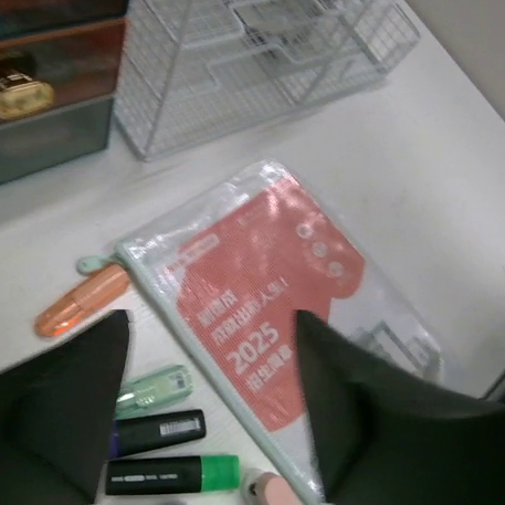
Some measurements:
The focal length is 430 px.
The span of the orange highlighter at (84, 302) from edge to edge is 2.6cm.
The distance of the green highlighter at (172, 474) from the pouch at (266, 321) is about 16.0cm.
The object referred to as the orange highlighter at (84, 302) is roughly 8.6cm long.
